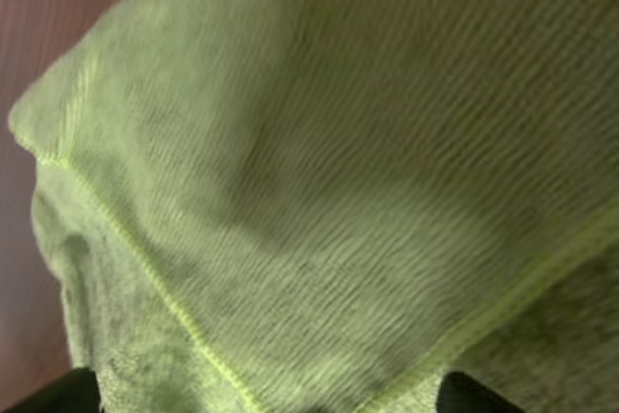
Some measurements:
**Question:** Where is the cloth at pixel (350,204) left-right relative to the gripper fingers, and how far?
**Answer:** right by 2.2 cm

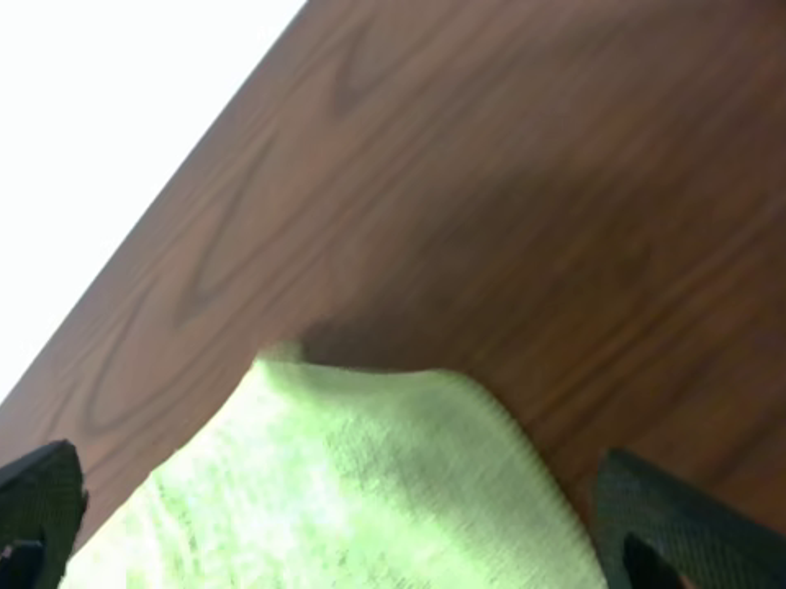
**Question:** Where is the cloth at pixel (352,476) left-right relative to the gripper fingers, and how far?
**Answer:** right by 0.7 cm

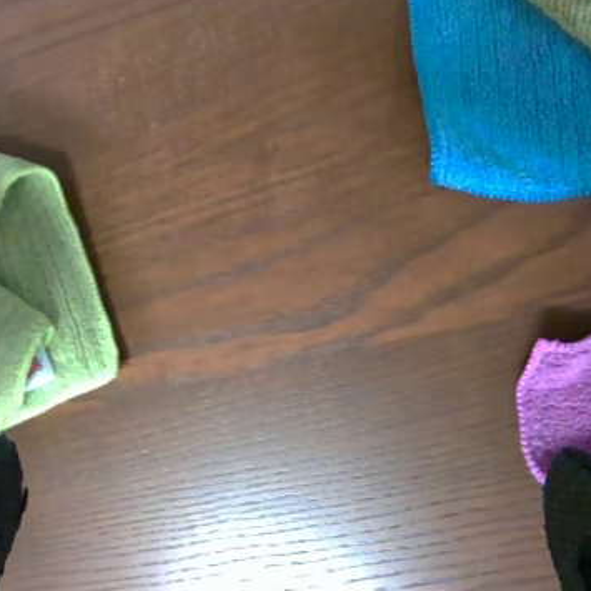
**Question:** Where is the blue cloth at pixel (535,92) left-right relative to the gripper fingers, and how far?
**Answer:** right by 10.6 cm

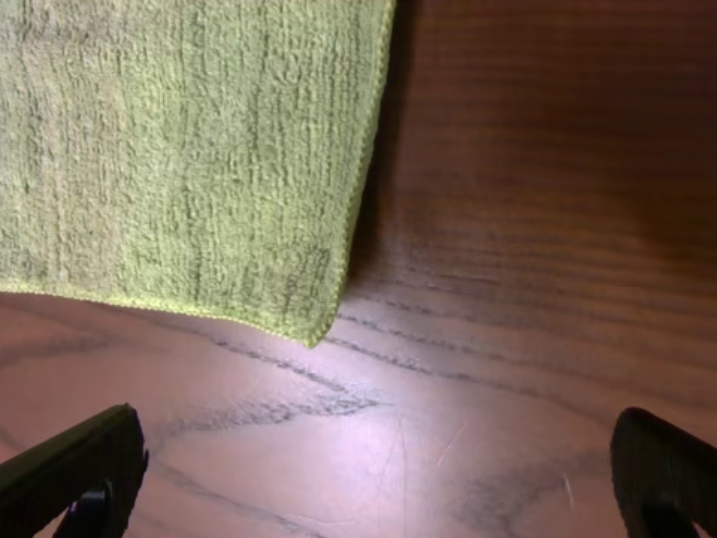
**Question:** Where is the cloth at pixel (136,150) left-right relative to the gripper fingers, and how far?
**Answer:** left by 8.5 cm

